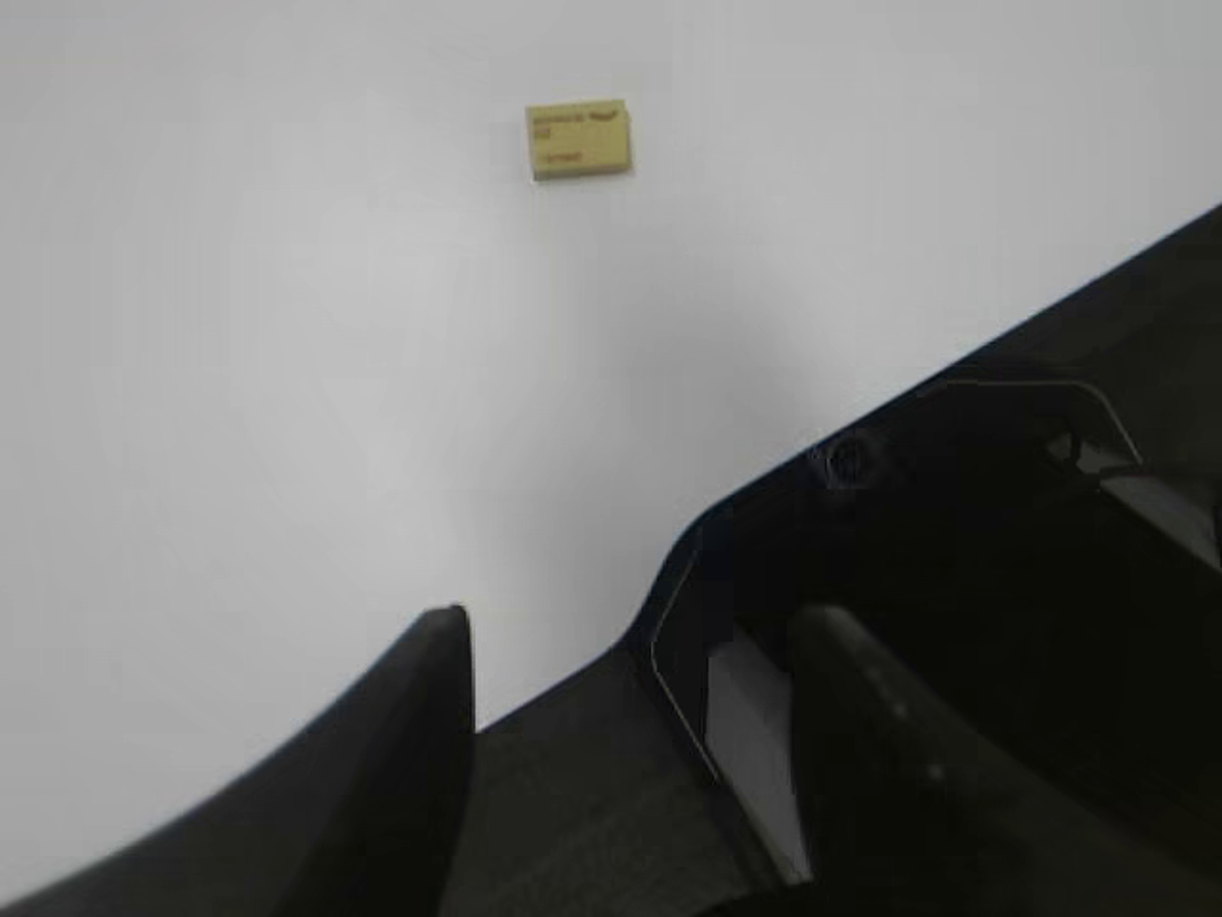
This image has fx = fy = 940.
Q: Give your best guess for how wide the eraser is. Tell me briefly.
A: Close to 2.3 centimeters.
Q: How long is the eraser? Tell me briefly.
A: Around 3.3 centimeters long.
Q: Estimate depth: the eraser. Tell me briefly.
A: Estimated at 30.0 centimeters.
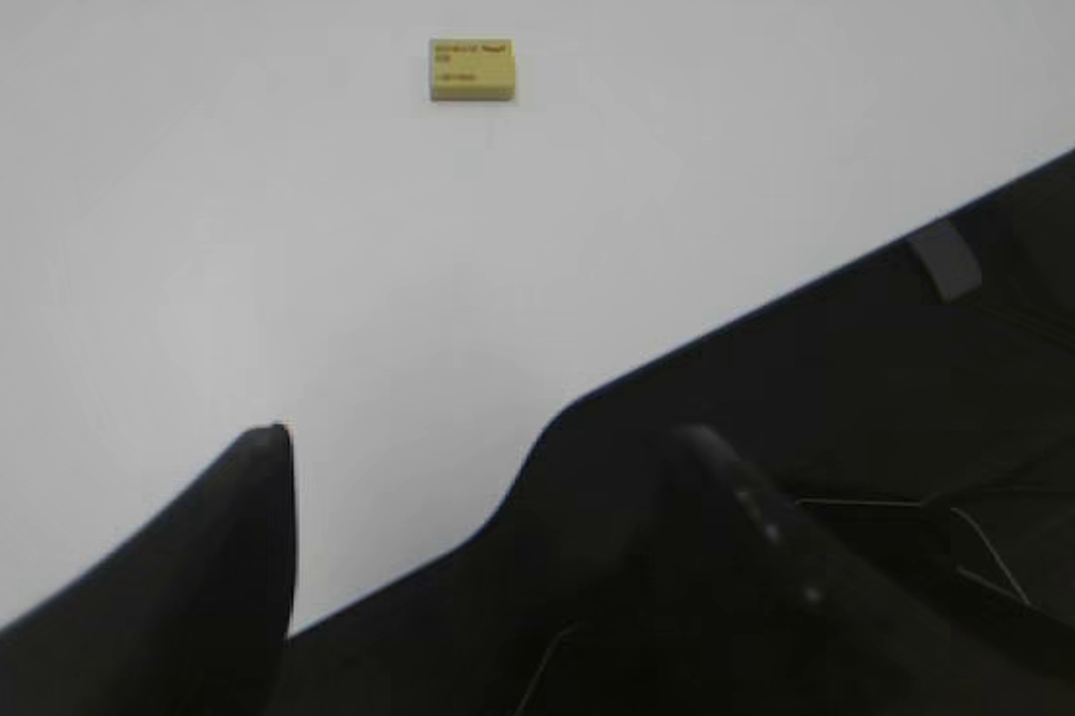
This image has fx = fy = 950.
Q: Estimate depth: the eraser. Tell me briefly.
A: Estimated at 35.6 centimeters.
